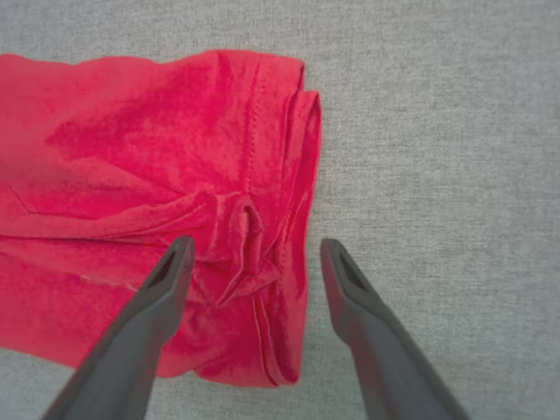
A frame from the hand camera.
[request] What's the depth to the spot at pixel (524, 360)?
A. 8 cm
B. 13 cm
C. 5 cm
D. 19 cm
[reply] B
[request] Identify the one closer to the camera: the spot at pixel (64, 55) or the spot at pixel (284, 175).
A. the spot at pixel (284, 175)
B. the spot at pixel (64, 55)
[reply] A
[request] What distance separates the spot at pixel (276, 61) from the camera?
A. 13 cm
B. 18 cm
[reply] A
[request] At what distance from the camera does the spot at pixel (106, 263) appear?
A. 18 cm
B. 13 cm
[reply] B
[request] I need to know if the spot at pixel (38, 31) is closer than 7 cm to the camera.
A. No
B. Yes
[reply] A
